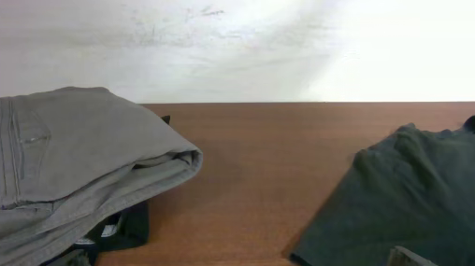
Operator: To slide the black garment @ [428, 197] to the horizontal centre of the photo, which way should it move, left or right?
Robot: Left.
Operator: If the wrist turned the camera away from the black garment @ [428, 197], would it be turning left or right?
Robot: Left.
